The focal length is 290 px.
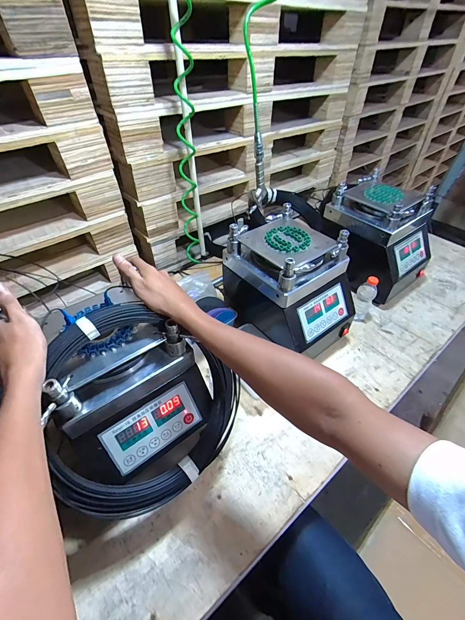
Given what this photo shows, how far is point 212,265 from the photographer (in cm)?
102.1

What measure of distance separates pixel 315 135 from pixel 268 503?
4.888 feet

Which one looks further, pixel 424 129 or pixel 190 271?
pixel 424 129

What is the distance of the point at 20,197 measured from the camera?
0.736 metres

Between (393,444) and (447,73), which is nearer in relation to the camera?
(393,444)

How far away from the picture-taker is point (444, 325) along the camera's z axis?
2.847 feet

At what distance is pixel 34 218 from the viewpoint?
0.919 m

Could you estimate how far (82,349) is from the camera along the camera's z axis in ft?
1.406

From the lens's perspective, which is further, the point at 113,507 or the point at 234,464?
the point at 234,464

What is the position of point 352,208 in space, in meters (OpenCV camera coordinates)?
(0.376, -0.317, 0.894)

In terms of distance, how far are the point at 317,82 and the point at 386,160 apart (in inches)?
33.58

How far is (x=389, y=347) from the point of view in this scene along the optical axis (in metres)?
0.794

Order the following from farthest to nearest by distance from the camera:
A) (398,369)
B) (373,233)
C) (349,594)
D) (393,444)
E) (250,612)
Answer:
(250,612) > (373,233) > (398,369) > (349,594) > (393,444)

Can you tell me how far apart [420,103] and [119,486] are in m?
2.794

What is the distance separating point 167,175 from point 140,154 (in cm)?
10.3

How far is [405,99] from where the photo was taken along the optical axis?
168.0 cm

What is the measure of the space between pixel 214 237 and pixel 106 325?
0.861 meters

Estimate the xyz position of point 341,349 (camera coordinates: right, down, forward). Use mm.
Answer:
(304, 110, 792)

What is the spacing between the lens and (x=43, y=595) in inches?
7.31

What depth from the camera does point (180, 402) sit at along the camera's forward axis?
502 millimetres

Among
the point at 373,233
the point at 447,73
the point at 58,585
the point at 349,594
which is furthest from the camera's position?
the point at 447,73

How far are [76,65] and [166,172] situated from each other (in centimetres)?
31.9

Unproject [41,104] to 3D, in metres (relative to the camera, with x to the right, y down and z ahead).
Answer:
(-0.444, -0.477, 0.682)
